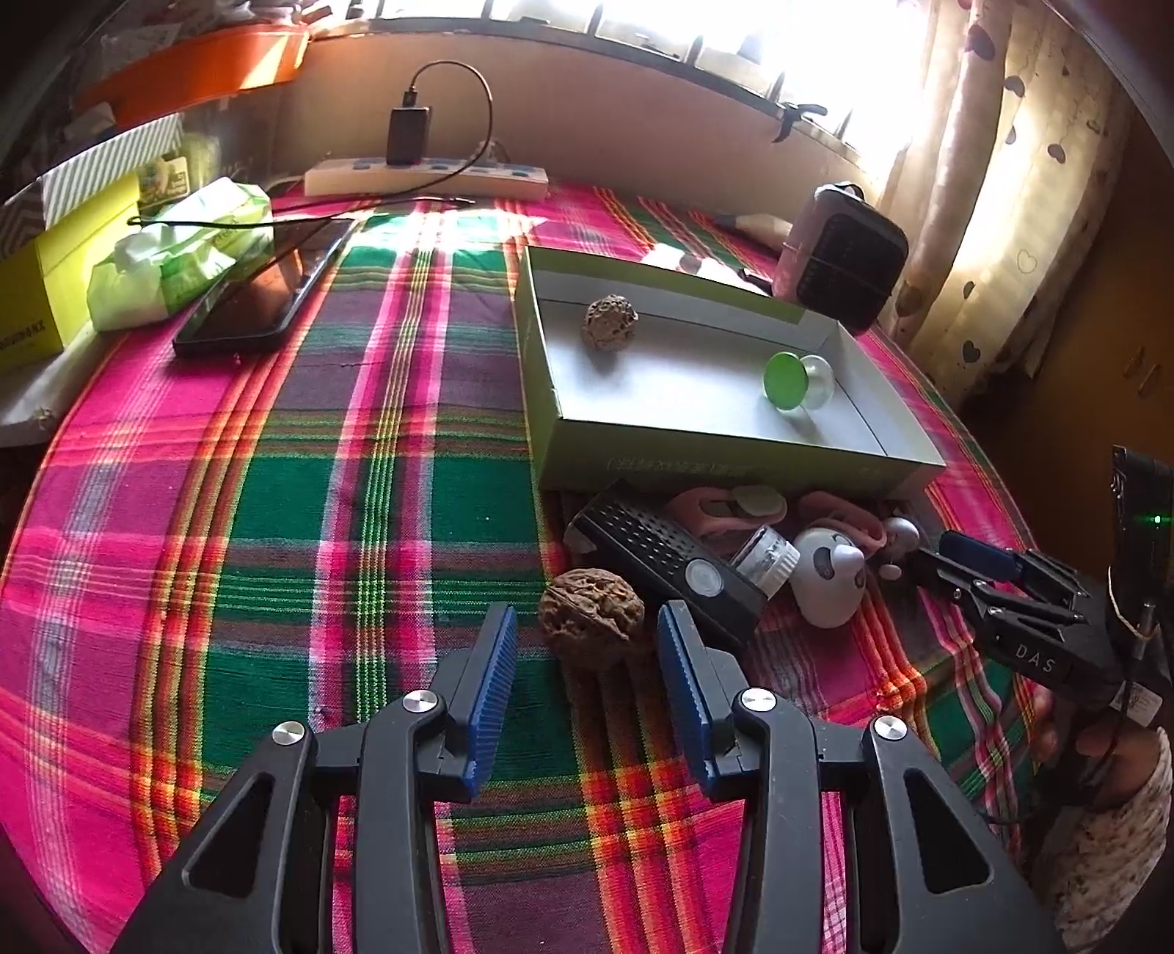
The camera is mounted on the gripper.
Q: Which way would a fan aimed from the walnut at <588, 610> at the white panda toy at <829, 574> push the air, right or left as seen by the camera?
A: Right.
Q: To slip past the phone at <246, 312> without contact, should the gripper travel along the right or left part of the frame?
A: Right.
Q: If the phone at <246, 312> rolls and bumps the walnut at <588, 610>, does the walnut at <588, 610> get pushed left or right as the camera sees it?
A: Right.
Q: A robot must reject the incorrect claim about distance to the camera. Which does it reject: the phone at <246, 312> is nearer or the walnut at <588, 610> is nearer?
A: The phone is nearer.
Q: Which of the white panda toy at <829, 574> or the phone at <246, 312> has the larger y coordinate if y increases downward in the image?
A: The white panda toy.
